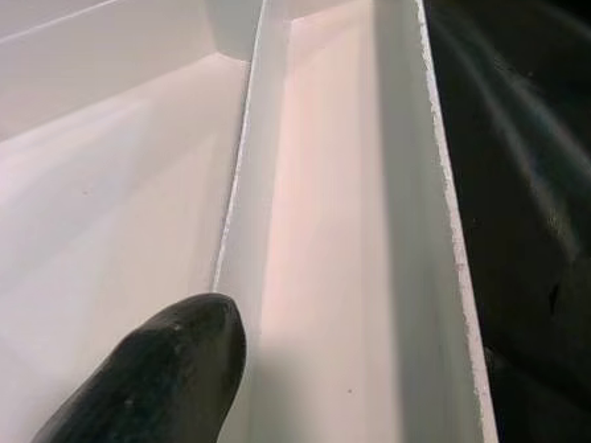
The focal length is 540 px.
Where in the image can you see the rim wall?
(452, 266)

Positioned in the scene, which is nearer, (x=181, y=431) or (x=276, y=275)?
(x=181, y=431)

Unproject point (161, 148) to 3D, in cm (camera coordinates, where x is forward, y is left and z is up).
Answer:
(24.0, 5.7, 3.1)

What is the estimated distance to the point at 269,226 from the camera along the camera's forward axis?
0.18 m

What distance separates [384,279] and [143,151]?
0.432 ft

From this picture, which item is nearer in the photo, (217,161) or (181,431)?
(181,431)

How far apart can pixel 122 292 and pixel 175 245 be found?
0.94 inches

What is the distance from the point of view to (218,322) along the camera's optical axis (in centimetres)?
9.2

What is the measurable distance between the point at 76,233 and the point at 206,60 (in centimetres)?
11.0

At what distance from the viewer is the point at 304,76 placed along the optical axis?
23.7cm

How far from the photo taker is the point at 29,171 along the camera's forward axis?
10.06 inches

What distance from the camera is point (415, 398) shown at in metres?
0.13

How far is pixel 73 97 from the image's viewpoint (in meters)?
0.27

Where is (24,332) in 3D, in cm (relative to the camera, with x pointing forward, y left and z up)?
(18.8, 9.0, -3.7)

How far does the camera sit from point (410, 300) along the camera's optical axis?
152mm

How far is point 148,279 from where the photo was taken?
0.19m

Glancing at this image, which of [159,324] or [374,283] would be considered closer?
[159,324]
